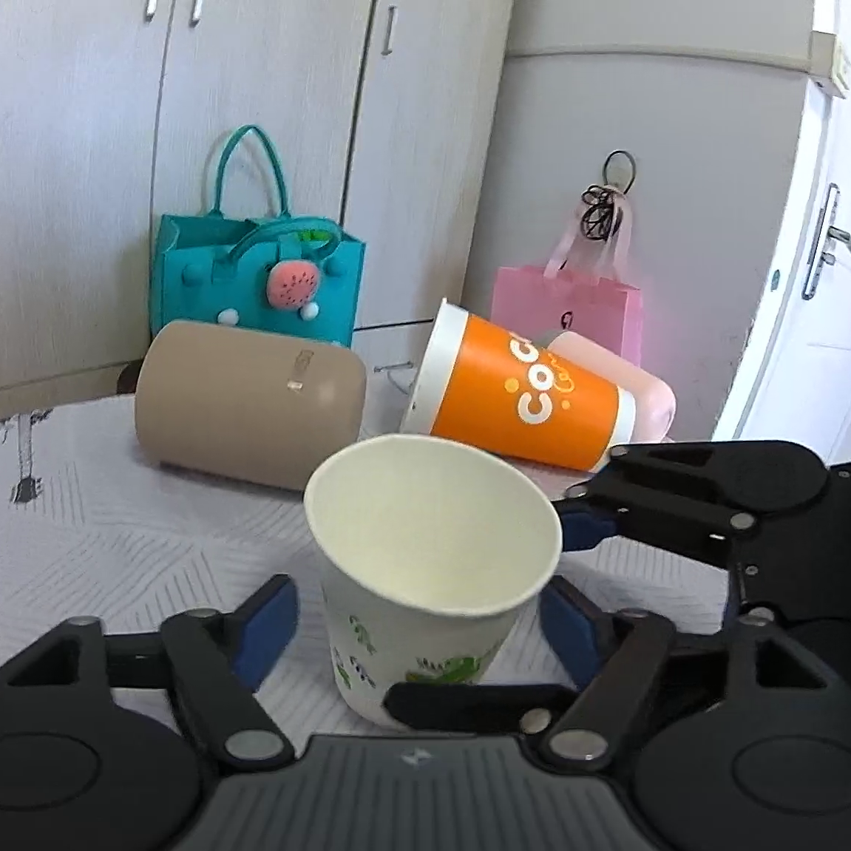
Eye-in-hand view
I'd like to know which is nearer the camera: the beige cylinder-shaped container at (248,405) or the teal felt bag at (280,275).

the beige cylinder-shaped container

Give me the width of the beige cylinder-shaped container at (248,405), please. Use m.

approximately 0.071 m

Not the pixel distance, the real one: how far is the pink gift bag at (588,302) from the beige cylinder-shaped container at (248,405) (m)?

approximately 0.782 m

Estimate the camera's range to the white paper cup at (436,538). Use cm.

approximately 17.9 cm

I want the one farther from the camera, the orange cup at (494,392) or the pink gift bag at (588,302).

the pink gift bag

